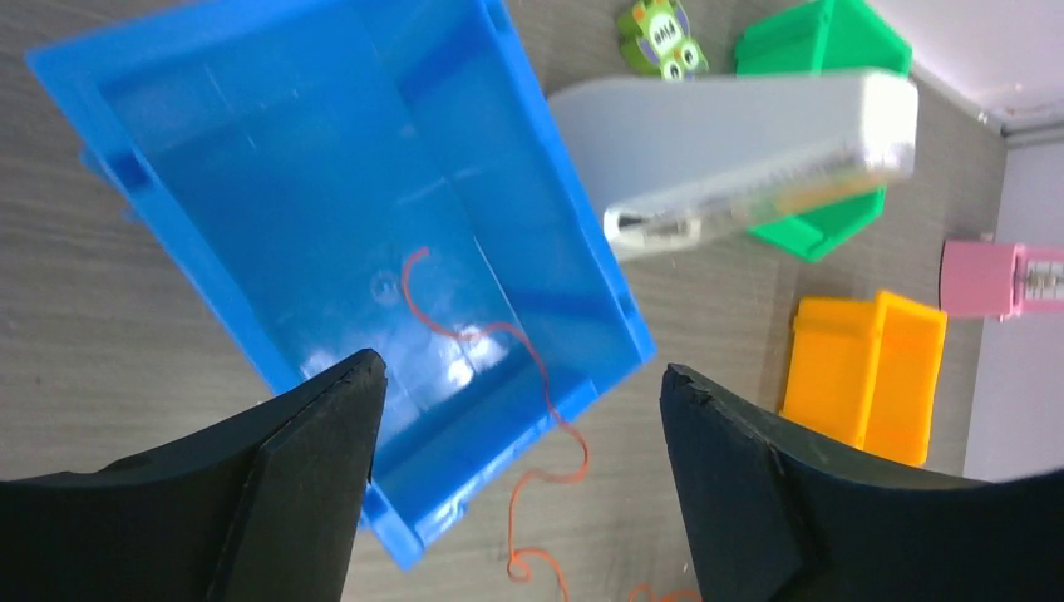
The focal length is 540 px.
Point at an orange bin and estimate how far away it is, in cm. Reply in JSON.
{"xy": [866, 358], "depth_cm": 44.0}
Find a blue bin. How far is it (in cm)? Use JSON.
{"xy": [319, 134], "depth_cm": 28.4}
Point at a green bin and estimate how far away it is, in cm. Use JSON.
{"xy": [818, 25], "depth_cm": 37.3}
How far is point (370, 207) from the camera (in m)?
0.30
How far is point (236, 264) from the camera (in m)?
0.27
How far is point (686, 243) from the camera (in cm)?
34.3
